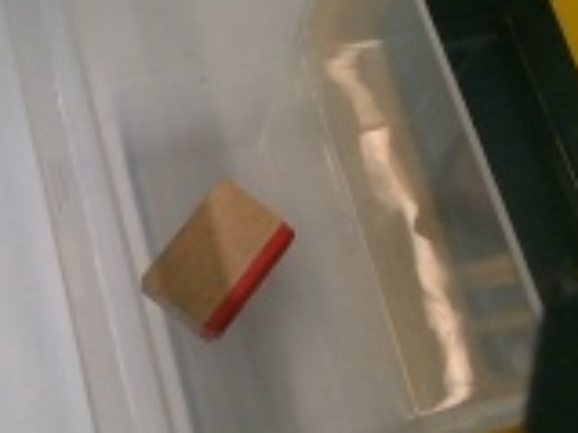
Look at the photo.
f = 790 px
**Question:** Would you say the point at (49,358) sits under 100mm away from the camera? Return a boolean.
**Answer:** False

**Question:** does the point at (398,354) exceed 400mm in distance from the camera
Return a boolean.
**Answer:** False

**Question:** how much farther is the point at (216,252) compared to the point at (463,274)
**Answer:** 33mm.

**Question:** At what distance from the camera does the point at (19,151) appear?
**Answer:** 240mm.

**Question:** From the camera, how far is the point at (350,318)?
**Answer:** 244mm.

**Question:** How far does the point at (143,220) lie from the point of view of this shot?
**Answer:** 241mm.

